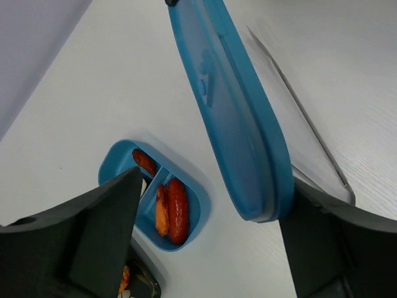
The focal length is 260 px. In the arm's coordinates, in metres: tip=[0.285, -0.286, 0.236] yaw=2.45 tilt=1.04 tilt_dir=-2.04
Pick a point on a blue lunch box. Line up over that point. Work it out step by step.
Blue lunch box: at (118, 166)
Spot straight below the gripper: (267, 177)
Offset right in the image: about -0.250 m
Offset up in the image: about 0.015 m
Image right, in the arm's axes = (cos(yaw), sin(yaw)) = (cos(2.45), sin(2.45)) = (-0.770, 0.638)
Image up, in the arm's axes = (-sin(yaw), cos(yaw)) = (-0.638, -0.770)
Move = offset right * image right + offset up * image up = -0.250 * (-0.770, 0.638) + 0.015 * (-0.638, -0.770) = (0.183, -0.171) m
Target = tip + move = (0.285, -0.286) + (0.183, -0.171) = (0.468, -0.457) m
Length of the move = sqrt(0.183^2 + (-0.171)^2) = 0.250 m
Lined up before the move (within 0.02 m)? 0.250 >= 0.02, so no
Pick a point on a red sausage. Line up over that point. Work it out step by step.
Red sausage: at (176, 209)
Spot straight below the gripper: (267, 177)
Offset right in the image: about -0.126 m
Offset up in the image: about -0.047 m
Image right, in the arm's axes = (cos(yaw), sin(yaw)) = (cos(2.45), sin(2.45)) = (-0.770, 0.638)
Image up, in the arm's axes = (-sin(yaw), cos(yaw)) = (-0.638, -0.770)
Move = offset right * image right + offset up * image up = -0.126 * (-0.770, 0.638) + (-0.047) * (-0.638, -0.770) = (0.127, -0.044) m
Target = tip + move = (0.285, -0.286) + (0.127, -0.044) = (0.412, -0.330) m
Length of the move = sqrt(0.127^2 + (-0.044)^2) = 0.134 m
Lined up before the move (within 0.02 m)? 0.134 >= 0.02, so no
